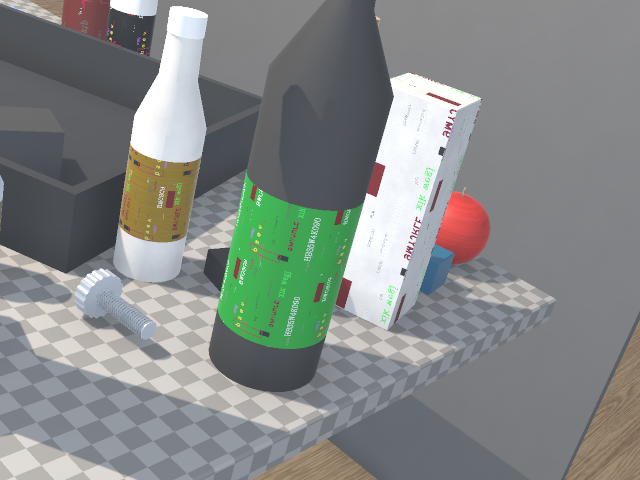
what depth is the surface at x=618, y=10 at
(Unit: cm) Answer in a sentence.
The distance from the camera to the surface at x=618, y=10 is 110.5 cm.

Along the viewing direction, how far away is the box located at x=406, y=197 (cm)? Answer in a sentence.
From the viewpoint of this photo, the box located at x=406, y=197 is 71.5 cm away.

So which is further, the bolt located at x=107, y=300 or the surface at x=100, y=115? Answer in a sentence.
When the bolt located at x=107, y=300 and the surface at x=100, y=115 are compared by camera distance, the farther is the surface at x=100, y=115.

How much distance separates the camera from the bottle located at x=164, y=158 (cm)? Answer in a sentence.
From the look of it, the bottle located at x=164, y=158 is 69.0 cm from the camera.

